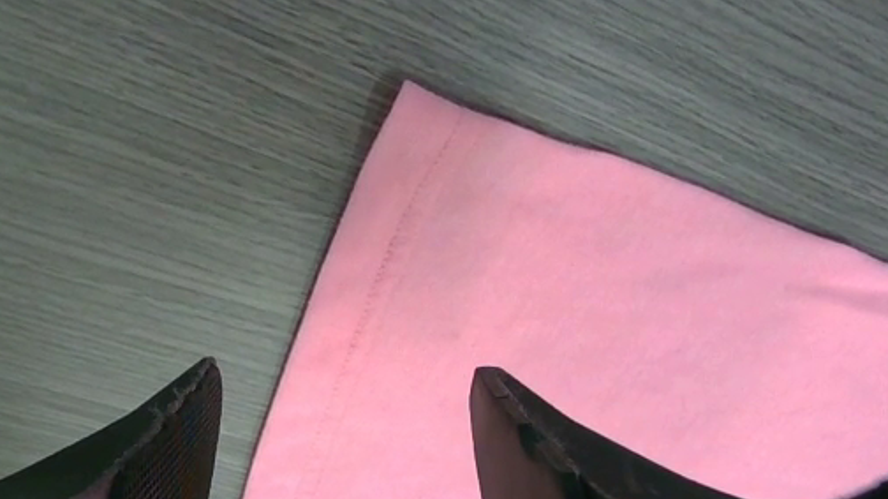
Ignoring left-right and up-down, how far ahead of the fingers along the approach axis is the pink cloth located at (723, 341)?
47 mm

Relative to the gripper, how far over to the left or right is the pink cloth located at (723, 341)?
118 mm right

